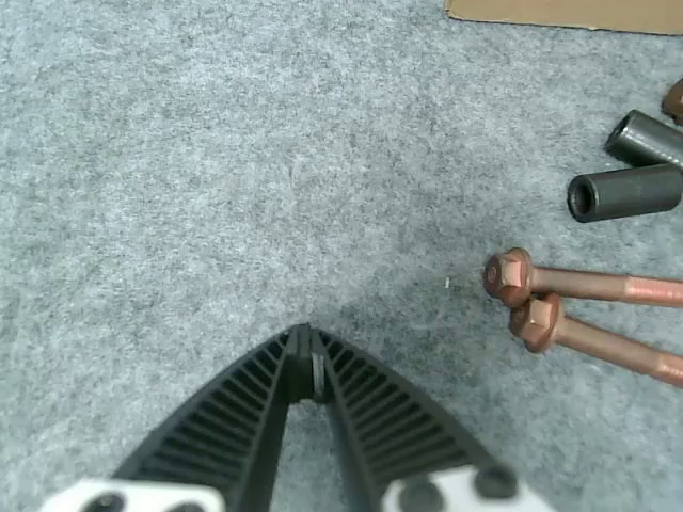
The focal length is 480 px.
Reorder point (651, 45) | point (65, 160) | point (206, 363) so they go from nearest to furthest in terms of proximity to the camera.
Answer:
point (206, 363), point (65, 160), point (651, 45)

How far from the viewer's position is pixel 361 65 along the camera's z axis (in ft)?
0.68

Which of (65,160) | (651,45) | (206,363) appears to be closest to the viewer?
(206,363)

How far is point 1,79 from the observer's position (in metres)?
0.19

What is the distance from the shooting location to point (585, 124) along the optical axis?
0.20 m

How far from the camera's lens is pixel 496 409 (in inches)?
6.20

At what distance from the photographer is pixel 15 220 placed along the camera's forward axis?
0.17 meters

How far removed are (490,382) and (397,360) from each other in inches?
1.24

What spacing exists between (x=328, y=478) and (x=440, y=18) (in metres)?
0.20

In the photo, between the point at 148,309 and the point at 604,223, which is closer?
the point at 148,309

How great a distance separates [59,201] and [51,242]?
1.6cm

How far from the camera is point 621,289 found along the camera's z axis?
0.537 ft

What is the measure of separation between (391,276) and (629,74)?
5.73 inches

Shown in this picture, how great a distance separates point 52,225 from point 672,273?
226mm

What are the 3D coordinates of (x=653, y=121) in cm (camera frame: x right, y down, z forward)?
(11.9, -5.2, 18.4)

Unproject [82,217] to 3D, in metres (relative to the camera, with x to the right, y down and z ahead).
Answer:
(-0.092, -0.014, 0.174)

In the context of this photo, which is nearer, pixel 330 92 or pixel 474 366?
pixel 474 366

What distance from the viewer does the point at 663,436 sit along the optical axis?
15.7 cm

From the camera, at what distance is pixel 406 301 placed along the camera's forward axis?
169mm

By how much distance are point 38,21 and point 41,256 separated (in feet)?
0.36

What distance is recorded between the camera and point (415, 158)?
19.0 centimetres

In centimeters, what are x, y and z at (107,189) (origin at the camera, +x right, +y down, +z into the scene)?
(-8.6, -2.5, 17.8)
